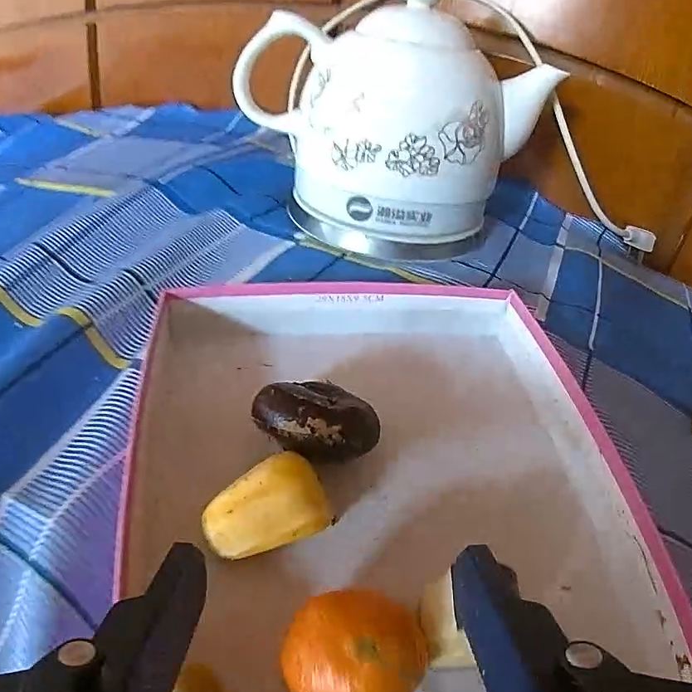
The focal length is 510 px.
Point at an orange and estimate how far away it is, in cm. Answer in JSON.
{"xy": [353, 650], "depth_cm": 12.5}
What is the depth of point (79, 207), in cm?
36.5
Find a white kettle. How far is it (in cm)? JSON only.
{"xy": [403, 126], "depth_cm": 27.0}
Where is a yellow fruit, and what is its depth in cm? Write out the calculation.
Position in the image: (279, 504)
Edge pixels: (204, 535), (319, 482)
Apparent size = √((319 - 204)² + (535 - 482)²) = 127 px
Physical size ≈ 4.2 cm
Depth = focal length × physical size / apparent size = 510 × 4.2 / 127 = 16.9 cm
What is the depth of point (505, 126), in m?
0.295
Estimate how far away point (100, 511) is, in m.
0.172
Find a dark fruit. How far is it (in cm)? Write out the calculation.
Position in the image: (320, 421)
Edge pixels: (258, 391), (374, 447)
Apparent size = √((374 - 258)² + (447 - 391)²) = 129 px
Physical size ≈ 4.8 cm
Depth = focal length × physical size / apparent size = 510 × 4.8 / 129 = 19.0 cm
